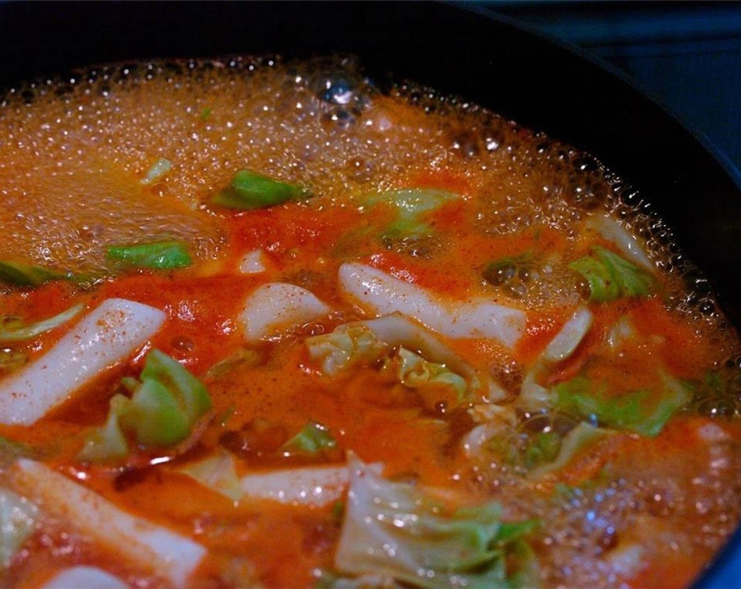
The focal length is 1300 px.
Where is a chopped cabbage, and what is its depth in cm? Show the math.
Location: (620, 404)
Edges: (553, 398), (687, 402)
Apparent span = sqrt((687 - 553)^2 + (402 - 398)^2) = 134 px
Actual span ≈ 3.9 cm
Distance from the camera = focal length * actual span / apparent span = 1300 * 3.9 / 134 = 37.8 cm
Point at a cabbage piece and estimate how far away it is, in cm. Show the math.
Location: (396, 336)
Edges: (308, 338), (506, 393)
Apparent span = sqrt((506 - 308)^2 + (393 - 338)^2) = 205 px
Actual span ≈ 6.3 cm
Distance from the camera = focal length * actual span / apparent span = 1300 * 6.3 / 205 = 40.0 cm
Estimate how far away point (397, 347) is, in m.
0.400
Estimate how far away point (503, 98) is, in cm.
47.2
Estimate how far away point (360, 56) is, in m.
0.485
